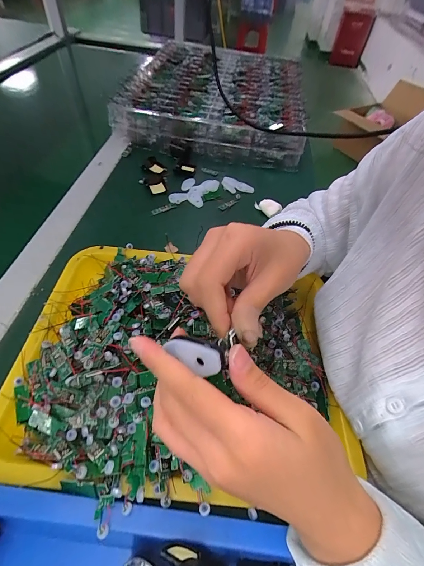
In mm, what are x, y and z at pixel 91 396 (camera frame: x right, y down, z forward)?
(-107, 100, 253)

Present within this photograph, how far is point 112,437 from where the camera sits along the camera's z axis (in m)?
0.241

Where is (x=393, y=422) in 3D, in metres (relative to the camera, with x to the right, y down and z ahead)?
(0.133, 0.102, 0.210)

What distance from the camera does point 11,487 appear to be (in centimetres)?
21.7

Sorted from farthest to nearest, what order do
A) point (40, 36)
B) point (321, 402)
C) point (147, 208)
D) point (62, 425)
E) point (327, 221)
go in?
point (40, 36)
point (147, 208)
point (327, 221)
point (321, 402)
point (62, 425)

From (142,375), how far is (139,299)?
0.098 m

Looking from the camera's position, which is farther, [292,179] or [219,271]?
[292,179]

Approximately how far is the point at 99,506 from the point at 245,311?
0.599ft

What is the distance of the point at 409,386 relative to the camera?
0.213 meters

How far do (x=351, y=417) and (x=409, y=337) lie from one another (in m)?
0.085

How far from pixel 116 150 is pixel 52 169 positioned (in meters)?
0.734

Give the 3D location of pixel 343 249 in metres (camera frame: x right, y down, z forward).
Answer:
(0.153, -0.039, 0.333)

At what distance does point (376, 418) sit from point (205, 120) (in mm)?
585

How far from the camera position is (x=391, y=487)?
23.1cm

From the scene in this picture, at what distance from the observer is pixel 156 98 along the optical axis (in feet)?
2.022

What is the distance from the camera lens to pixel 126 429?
0.243 metres

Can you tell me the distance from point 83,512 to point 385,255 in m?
0.316

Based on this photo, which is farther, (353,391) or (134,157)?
(134,157)

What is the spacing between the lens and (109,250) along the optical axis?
383mm

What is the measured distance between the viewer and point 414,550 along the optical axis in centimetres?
14.6

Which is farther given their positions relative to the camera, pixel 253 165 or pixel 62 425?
pixel 253 165

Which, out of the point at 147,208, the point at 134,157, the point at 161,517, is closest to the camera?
the point at 161,517

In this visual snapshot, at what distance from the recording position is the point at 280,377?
27.4 centimetres
